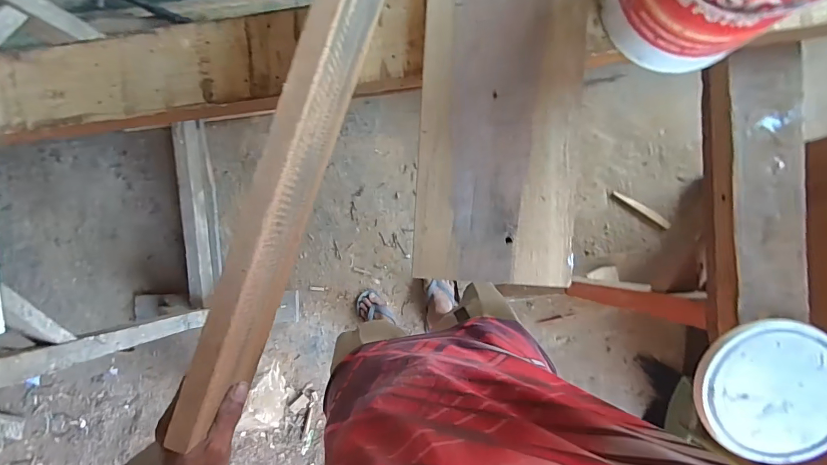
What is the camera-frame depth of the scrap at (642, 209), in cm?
126.7
